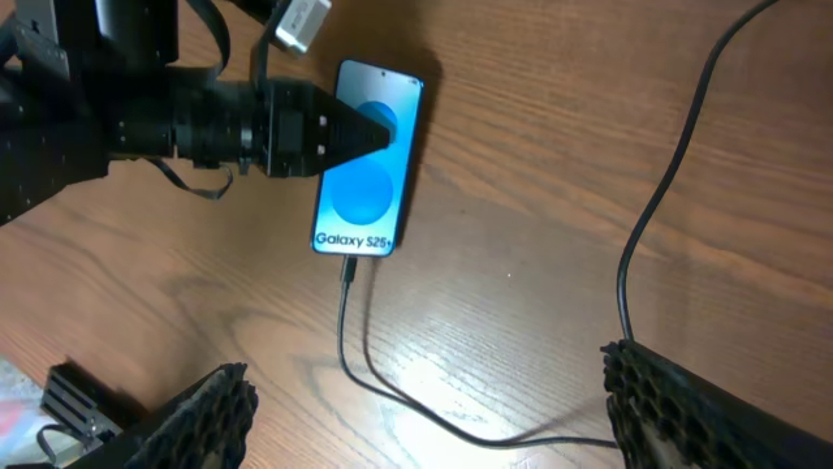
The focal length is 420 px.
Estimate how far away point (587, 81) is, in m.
0.34
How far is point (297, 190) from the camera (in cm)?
43.2
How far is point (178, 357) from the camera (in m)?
0.49
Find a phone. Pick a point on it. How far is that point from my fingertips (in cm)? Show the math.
Where the fingertips would meet: at (411, 387), depth ≈ 9.5 cm
Phone: at (362, 184), depth ≈ 35.5 cm
Ahead = object depth − fingertip depth = 35.5 − 9.5 = 26.0 cm
Right of the fingertips ≈ -4.1 cm
Down from the fingertips ≈ -7.5 cm
Distance = √(ahead² + right² + down²) = √(26.0² + (-4.1)² + (-7.5)²) = 27.4 cm
